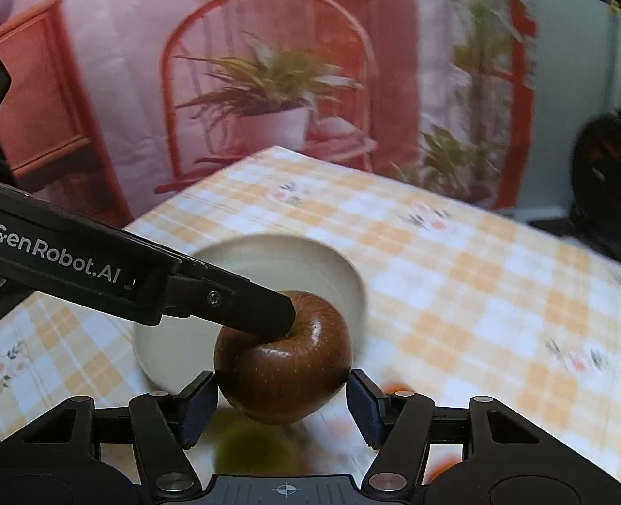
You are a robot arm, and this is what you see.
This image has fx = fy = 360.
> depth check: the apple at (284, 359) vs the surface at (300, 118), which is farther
I think the surface at (300, 118).
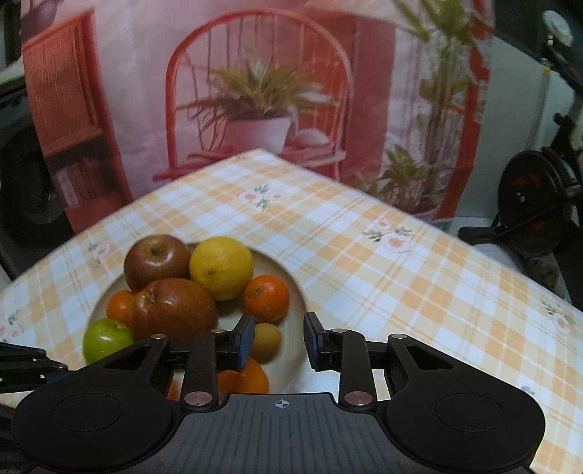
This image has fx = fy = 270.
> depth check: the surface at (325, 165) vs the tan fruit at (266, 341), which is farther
I think the surface at (325, 165).
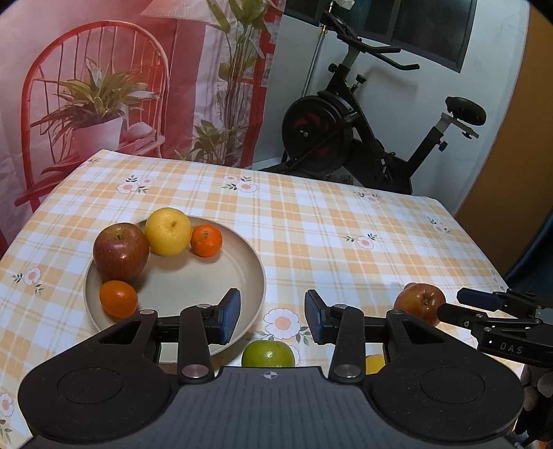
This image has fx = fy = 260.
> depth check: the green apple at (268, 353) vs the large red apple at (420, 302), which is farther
I think the large red apple.
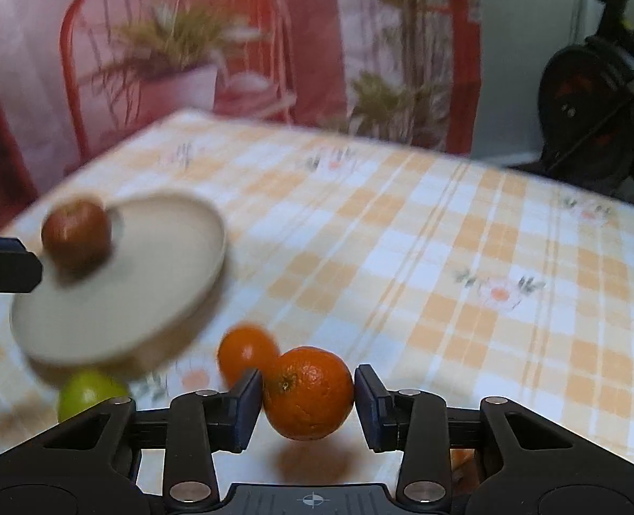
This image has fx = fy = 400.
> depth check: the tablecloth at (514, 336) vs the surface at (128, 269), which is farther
I think the surface at (128, 269).
